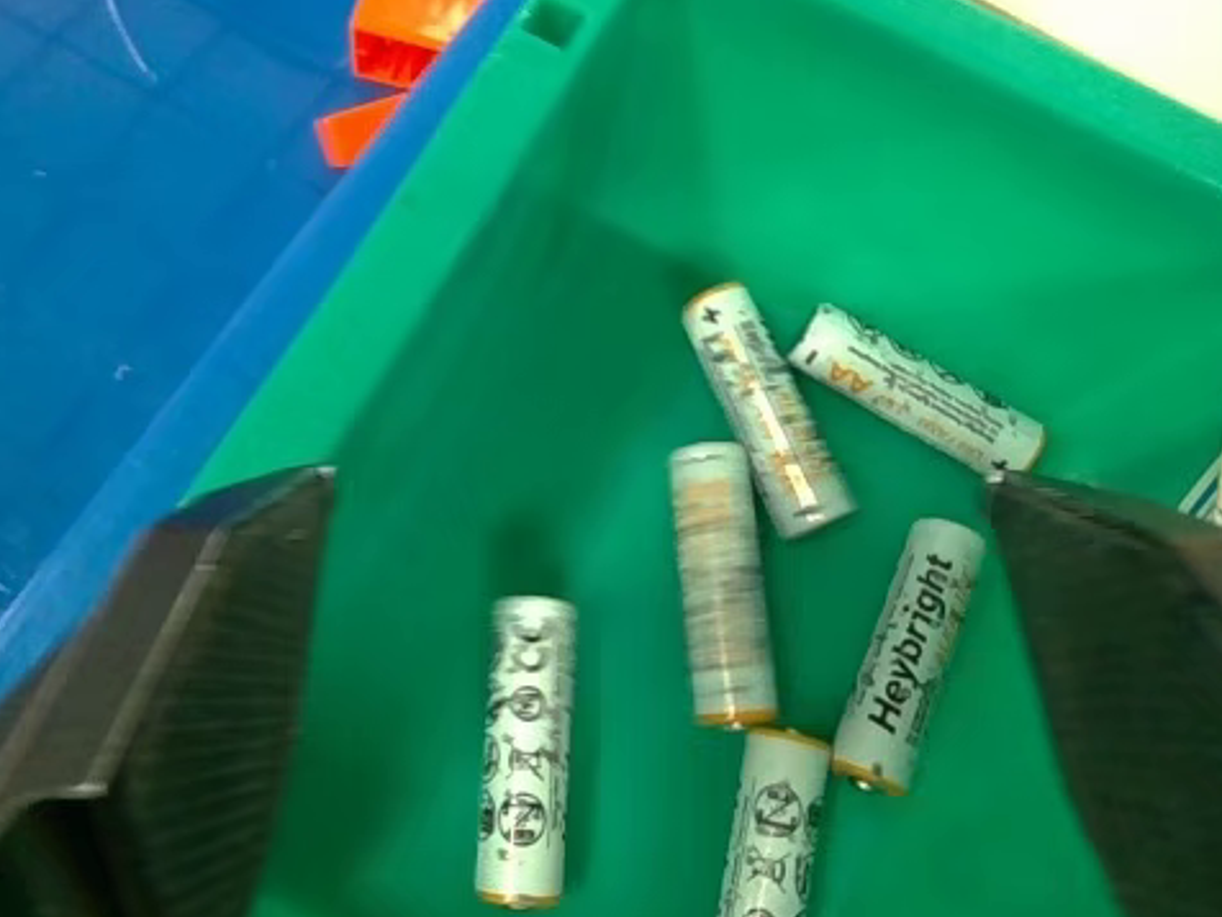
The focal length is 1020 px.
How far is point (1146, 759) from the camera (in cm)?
7.4
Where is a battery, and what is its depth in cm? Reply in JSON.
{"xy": [892, 702], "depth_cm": 17.3}
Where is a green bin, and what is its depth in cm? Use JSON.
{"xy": [727, 93], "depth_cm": 15.9}
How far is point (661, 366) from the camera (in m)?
0.200
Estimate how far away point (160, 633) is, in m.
0.065
